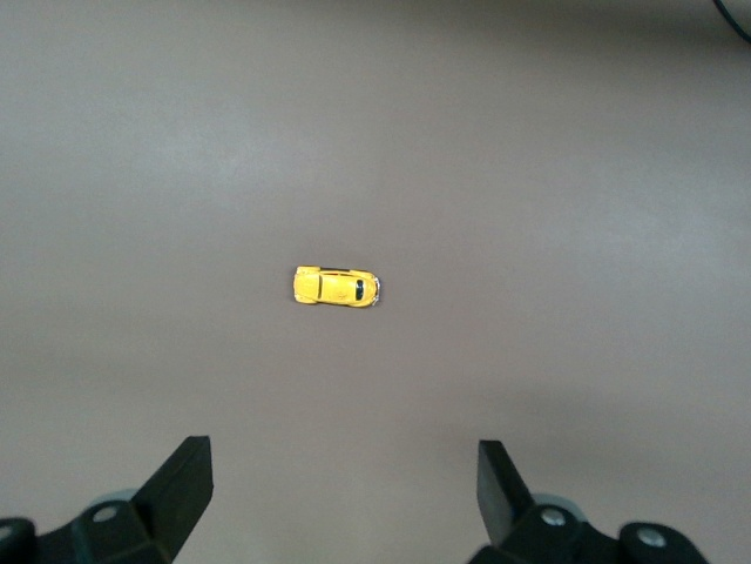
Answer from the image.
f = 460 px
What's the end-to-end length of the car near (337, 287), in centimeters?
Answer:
10.9 centimeters.
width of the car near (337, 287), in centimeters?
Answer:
Around 4.4 centimeters across.
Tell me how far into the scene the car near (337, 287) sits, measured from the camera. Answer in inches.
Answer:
Its depth is about 22.2 inches.
